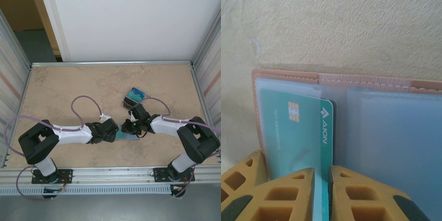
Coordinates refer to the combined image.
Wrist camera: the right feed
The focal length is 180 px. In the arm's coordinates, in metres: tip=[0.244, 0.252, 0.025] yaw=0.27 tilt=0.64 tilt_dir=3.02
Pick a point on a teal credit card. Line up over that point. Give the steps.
Teal credit card: at (300, 133)
Going straight down, the gripper lands at: (327, 170)
Error right in the image ≈ -0.018 m
Error up in the image ≈ 0.017 m
Image right, in the arm's axes = (cos(yaw), sin(yaw)) = (cos(0.27), sin(0.27)) = (0.964, 0.267)
Image up, in the arm's axes = (-sin(yaw), cos(yaw)) = (-0.267, 0.964)
Move = error right · image right + error up · image up = -0.018 · (0.964, 0.267) + 0.017 · (-0.267, 0.964) = (-0.022, 0.012) m
Goal = tip + move = (0.244, 0.252) + (-0.022, 0.012) = (0.222, 0.264) m
Distance to move = √((-0.022)² + 0.012²) = 0.025 m
Lined up before moving (within 0.02 m)? 0.025 ≥ 0.02, so no
